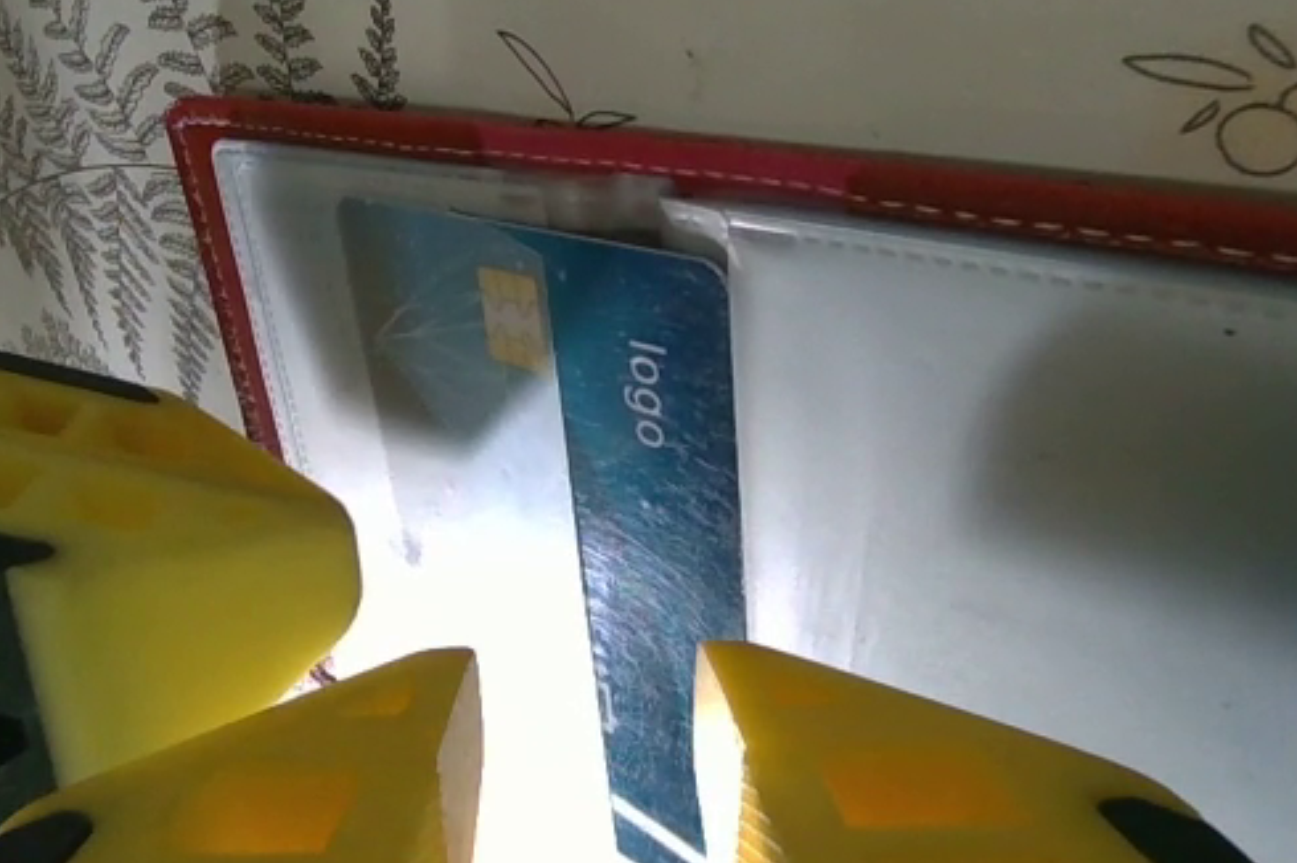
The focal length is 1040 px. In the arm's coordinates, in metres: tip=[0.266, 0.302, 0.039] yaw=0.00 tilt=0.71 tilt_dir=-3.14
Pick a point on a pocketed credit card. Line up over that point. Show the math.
Pocketed credit card: at (612, 316)
Where the gripper would land: (748, 547)
Error right in the picture ≈ -0.017 m
Error up in the picture ≈ 0.023 m
Picture right, in the arm's axes = (cos(yaw), sin(yaw)) = (cos(0.00), sin(0.00)) = (1.000, 0.000)
Picture up, in the arm's axes = (-sin(yaw), cos(yaw)) = (0.000, 1.000)
Move = error right × picture right + error up × picture up = -0.017 × (1.000, 0.000) + 0.023 × (0.000, 1.000) = (-0.017, 0.023) m
Goal = tip + move = (0.266, 0.302) + (-0.017, 0.023) = (0.249, 0.325) m
Length of the move = √((-0.017)² + 0.023²) = 0.029 m
Lined up before moving (within 0.02 m)? 0.029 ≥ 0.02, so no
